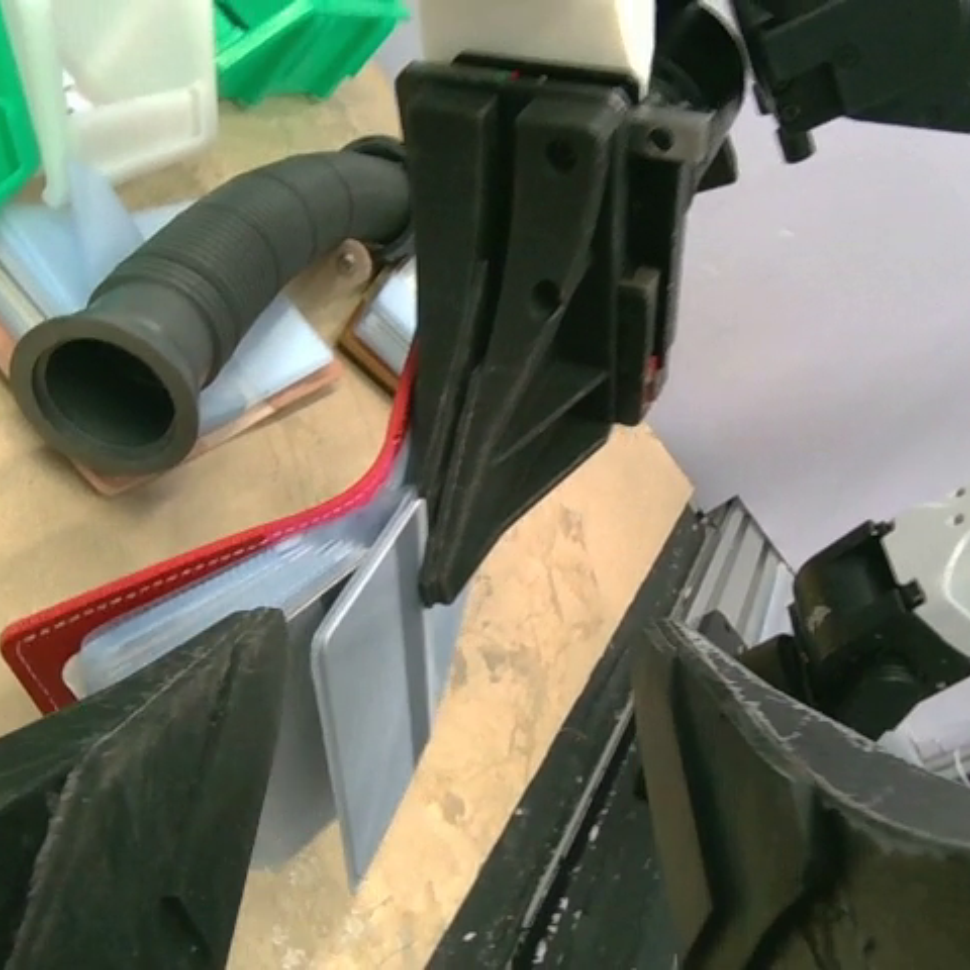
In the gripper's forward direction, the gap from the tips to the dark cylinder @ (x=197, y=263) measures 17 cm.
To center on the dark cylinder @ (x=197, y=263), the arm must translate left.
